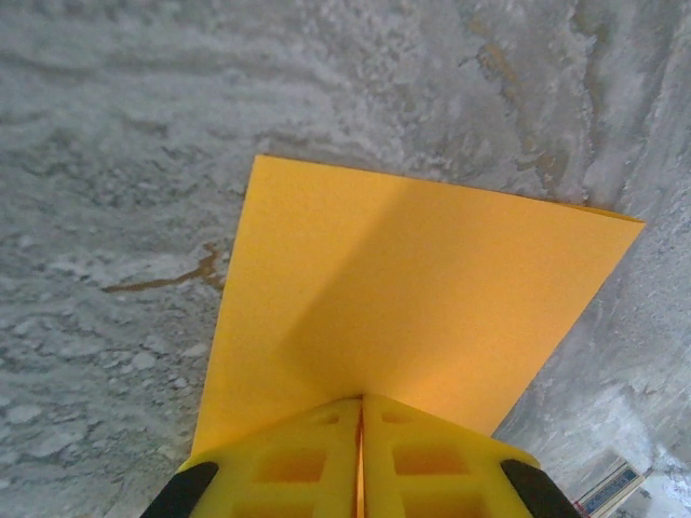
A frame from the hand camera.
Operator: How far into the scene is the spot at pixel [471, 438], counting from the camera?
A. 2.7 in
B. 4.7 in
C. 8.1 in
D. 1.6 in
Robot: A. 2.7 in
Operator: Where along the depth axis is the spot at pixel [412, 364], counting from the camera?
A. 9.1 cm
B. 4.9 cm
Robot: A. 9.1 cm
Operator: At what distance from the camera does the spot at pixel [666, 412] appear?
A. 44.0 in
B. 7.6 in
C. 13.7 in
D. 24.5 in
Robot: C. 13.7 in
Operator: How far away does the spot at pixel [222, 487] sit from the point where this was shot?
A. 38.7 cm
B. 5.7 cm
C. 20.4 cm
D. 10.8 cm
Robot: B. 5.7 cm
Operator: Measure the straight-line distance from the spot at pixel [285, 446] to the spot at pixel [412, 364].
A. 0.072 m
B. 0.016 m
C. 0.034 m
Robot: C. 0.034 m
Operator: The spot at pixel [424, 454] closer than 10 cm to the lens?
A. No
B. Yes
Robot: B. Yes
